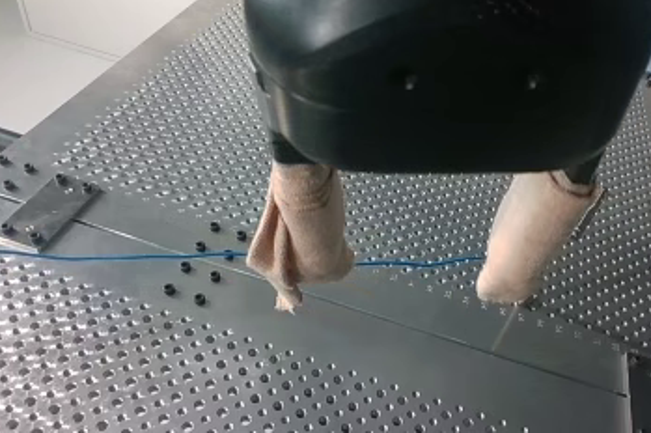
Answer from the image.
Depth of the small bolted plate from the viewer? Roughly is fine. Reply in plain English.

0.55m, roughly.

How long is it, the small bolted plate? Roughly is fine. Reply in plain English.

Somewhere around 0.10m.

